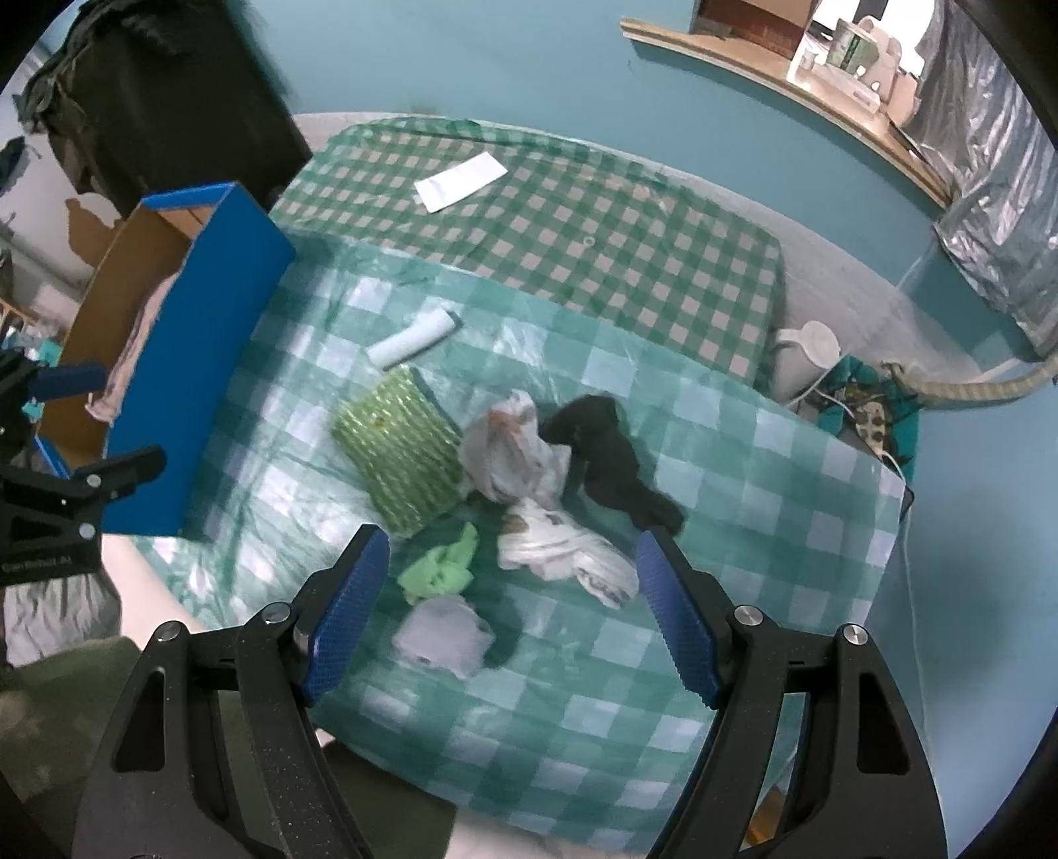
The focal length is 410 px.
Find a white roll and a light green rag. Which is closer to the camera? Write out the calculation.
White roll: at (435, 326), depth ≈ 29.7 cm
Light green rag: at (442, 571), depth ≈ 24.4 cm
Comparison: 24.4 < 29.7
Answer: light green rag
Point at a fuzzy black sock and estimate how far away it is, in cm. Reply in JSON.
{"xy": [586, 425], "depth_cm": 25.1}
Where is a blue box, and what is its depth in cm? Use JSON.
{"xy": [211, 234], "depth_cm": 23.2}
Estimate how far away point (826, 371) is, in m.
0.722
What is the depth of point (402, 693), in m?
0.242
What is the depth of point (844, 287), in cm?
66.2
